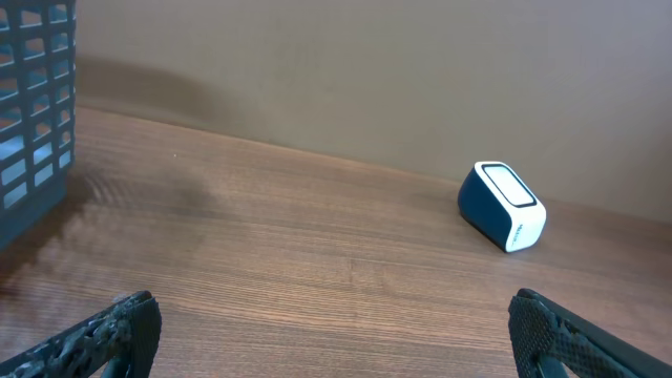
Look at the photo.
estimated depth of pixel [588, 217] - 665 millimetres.
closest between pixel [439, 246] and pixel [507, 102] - Pixel [439, 246].
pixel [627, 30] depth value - 547 millimetres.
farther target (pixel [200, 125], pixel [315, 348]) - Pixel [200, 125].
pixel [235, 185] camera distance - 466 millimetres.
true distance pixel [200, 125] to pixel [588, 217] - 758 millimetres.
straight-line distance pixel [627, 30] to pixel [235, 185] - 664 millimetres.
